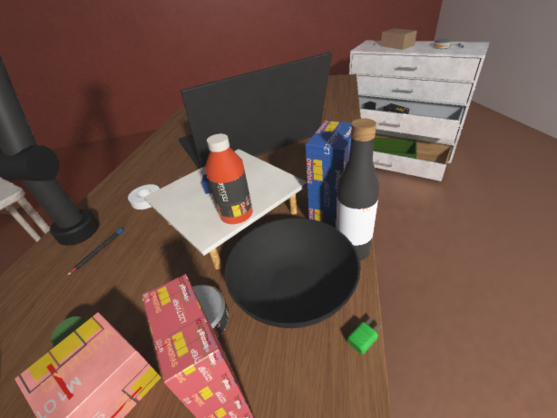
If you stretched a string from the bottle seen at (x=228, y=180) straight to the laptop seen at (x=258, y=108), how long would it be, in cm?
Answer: 32 centimeters
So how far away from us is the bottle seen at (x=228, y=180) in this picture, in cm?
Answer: 43 centimeters
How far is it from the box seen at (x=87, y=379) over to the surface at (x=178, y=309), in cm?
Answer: 17 centimeters
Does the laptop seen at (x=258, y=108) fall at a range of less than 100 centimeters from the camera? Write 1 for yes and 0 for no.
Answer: 1
